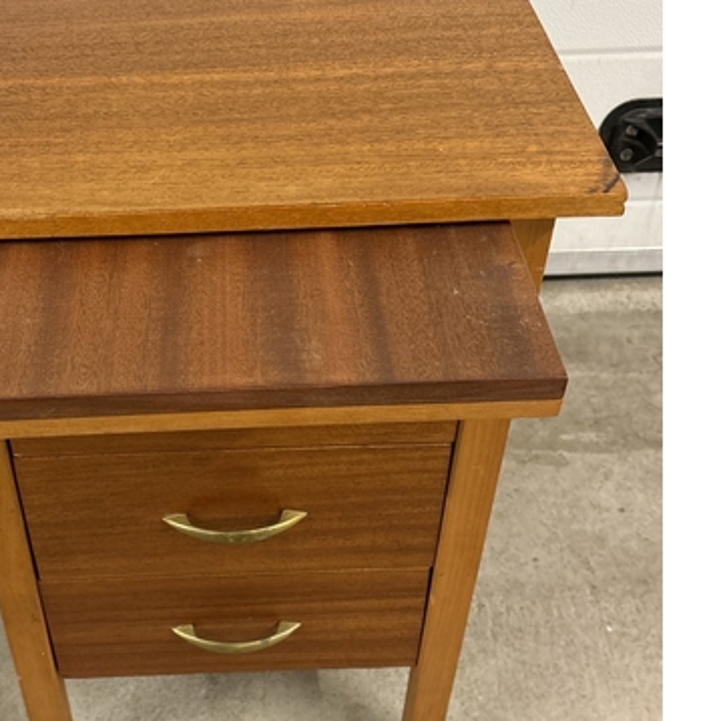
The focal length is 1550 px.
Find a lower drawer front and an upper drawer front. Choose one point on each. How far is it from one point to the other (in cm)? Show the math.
Lower drawer front: pixel (235, 617), depth ~ 134.3 cm
Upper drawer front: pixel (225, 501), depth ~ 124.0 cm
Gap across the image ~ 11.4 cm
Depth gap = 134.3 - 124.0 = 10.3 cm
Total distance = sqrt(gap across the image**2 + depth gap**2) = sqrt(11.4**2 + 10.3**2) = 15.4 cm
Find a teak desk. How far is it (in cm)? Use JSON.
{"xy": [145, 85], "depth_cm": 131.0}
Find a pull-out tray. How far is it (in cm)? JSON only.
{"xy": [231, 326], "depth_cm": 113.9}
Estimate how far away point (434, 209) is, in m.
1.187
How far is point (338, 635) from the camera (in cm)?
136.2
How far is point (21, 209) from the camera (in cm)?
119.1
